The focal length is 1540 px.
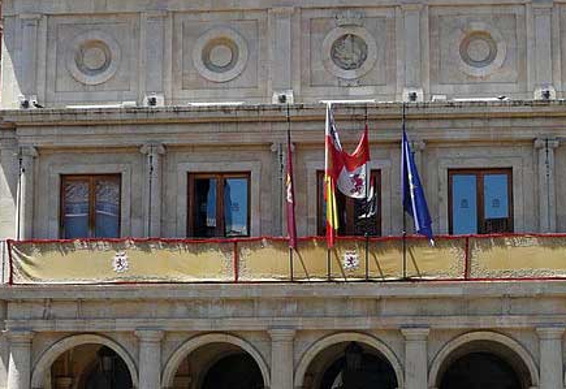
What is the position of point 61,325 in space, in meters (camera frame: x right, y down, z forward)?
(-4.90, 2.91, 34.47)

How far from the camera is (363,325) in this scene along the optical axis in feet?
111

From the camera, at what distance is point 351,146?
35.2 metres

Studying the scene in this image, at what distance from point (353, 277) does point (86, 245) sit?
5.98m

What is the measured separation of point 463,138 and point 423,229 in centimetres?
291

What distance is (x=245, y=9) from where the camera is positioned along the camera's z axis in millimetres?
35995

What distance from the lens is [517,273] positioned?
109 ft

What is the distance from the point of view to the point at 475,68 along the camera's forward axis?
116 feet

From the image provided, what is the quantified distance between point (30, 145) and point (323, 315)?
8.00 metres

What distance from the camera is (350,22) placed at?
35.7 m

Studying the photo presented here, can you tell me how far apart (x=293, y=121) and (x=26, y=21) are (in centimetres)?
687

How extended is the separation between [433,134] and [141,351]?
8.16 meters

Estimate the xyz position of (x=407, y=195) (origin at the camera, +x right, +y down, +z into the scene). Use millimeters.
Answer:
(2704, 29, 33330)

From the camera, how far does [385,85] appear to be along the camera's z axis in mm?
35489

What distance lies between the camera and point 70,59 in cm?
3649

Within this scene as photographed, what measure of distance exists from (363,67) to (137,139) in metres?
5.49

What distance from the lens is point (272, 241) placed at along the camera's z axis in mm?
33872

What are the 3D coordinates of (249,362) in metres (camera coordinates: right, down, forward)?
(-0.82, 4.08, 37.67)
